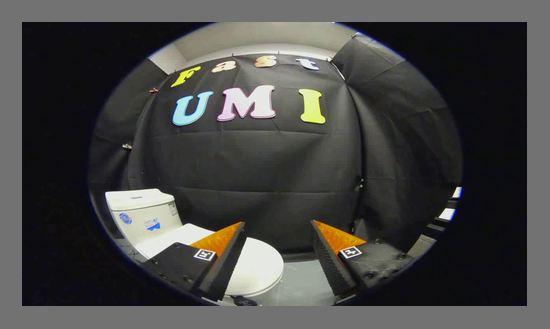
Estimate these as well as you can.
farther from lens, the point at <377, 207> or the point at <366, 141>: the point at <366, 141>
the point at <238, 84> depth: 28in
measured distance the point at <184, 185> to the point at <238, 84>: 34in
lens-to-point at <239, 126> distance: 28in
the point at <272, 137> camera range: 28in
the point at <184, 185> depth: 25in
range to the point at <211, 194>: 26in
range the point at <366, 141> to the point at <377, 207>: 20in
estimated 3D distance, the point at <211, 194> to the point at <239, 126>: 19in
